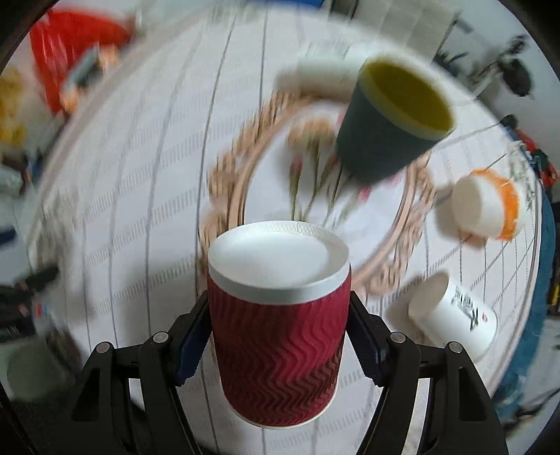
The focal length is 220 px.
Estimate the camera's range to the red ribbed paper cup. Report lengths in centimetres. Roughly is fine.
8 centimeters
